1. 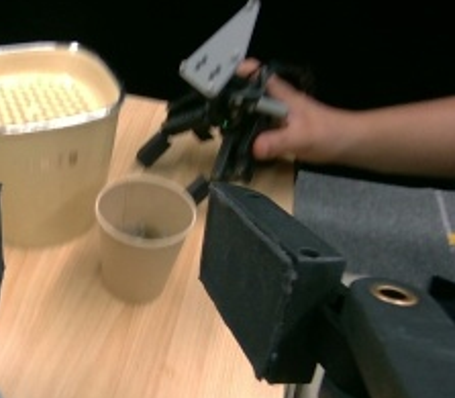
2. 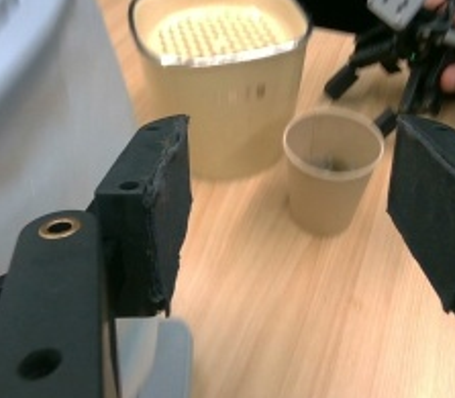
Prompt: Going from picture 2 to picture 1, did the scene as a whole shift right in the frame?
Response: No.

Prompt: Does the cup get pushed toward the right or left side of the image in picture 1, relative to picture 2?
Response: Left.

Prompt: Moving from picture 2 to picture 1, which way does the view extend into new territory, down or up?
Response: Up.

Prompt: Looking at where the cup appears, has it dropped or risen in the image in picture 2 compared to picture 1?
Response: Risen.

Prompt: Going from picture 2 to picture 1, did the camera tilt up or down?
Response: Up.

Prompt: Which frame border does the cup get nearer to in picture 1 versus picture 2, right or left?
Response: Left.

